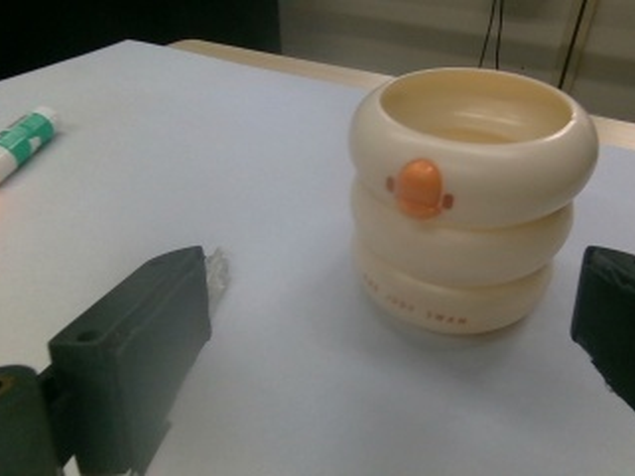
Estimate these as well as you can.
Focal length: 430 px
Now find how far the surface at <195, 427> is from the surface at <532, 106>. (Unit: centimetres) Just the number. 20.3
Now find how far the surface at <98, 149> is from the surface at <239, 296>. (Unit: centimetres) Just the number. 22.8
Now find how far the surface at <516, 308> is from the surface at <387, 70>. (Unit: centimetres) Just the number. 153.6
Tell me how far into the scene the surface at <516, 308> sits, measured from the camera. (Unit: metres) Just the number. 0.190
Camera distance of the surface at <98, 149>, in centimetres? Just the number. 37.6
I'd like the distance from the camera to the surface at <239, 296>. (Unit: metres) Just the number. 0.233
